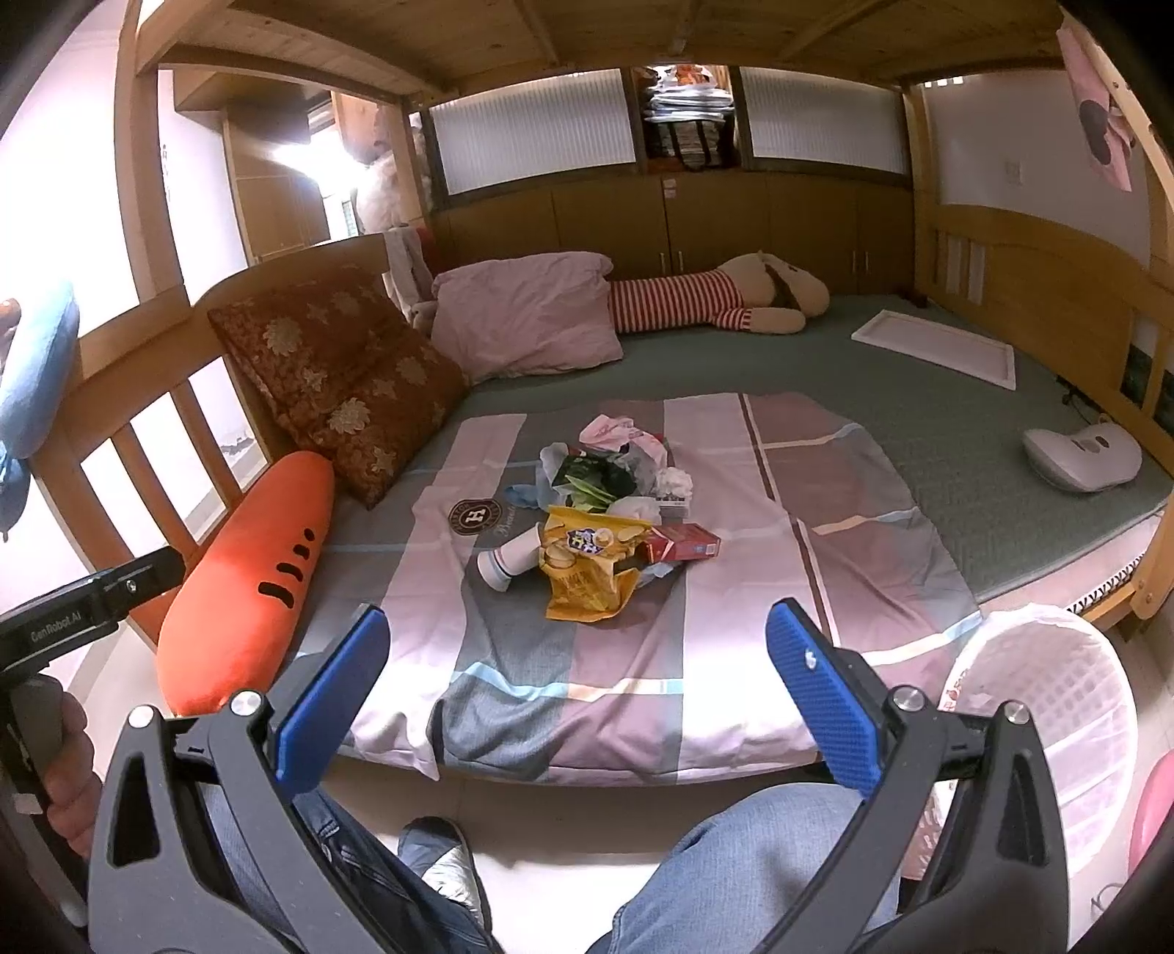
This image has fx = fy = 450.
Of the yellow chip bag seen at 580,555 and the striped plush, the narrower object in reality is the yellow chip bag.
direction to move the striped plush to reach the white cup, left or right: left
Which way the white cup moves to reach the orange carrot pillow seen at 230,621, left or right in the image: left.
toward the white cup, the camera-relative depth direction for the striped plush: closer
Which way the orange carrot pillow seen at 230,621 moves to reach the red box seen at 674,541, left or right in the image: right.
